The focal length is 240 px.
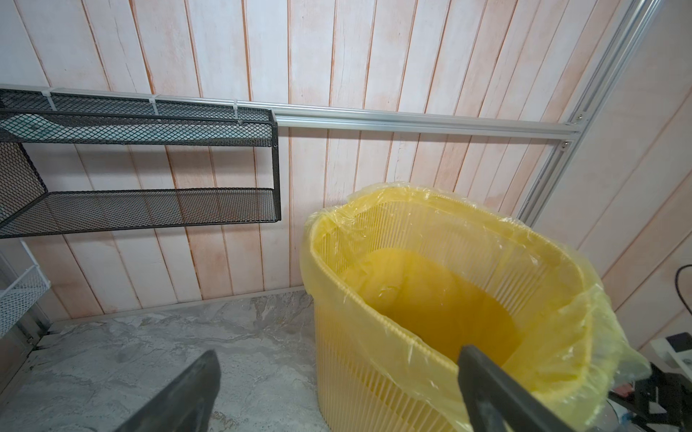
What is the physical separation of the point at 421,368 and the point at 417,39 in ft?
1.578

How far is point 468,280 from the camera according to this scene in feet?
1.170

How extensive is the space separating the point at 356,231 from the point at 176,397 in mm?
266

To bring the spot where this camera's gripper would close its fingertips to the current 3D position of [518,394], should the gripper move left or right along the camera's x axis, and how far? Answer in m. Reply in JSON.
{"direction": "right", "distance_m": 0.050}

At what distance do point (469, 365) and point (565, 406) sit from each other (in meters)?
0.107

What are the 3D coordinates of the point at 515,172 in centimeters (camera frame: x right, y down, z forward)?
(45.5, -11.9, 63.0)

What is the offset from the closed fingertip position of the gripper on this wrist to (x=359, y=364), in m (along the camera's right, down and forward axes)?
(0.017, 0.072, 0.125)

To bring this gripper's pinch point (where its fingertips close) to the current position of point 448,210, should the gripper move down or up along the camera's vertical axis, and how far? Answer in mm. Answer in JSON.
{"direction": "up", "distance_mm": 64}

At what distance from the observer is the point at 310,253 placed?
22.2cm

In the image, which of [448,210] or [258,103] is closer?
[448,210]

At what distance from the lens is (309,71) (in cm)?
40.7

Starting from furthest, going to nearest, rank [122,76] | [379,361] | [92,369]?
[92,369] → [122,76] → [379,361]

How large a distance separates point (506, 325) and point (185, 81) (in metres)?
0.558

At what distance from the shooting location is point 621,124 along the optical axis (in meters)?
0.528

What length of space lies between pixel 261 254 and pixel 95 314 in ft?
1.143

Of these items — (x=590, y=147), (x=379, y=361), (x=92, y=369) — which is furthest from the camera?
(x=590, y=147)

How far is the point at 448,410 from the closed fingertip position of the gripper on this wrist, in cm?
11.3

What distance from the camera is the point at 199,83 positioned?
374 millimetres

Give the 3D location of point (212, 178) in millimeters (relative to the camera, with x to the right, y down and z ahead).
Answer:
(-232, -73, 441)

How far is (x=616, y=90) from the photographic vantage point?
0.530 m

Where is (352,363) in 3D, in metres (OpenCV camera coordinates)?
(0.012, 0.127, 0.230)

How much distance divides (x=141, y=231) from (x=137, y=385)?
24.1 cm

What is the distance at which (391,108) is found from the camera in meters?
0.472

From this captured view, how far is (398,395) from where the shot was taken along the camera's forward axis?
0.655 ft

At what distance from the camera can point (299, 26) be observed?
1.232 feet

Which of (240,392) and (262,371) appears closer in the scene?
(240,392)

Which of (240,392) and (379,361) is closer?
(379,361)
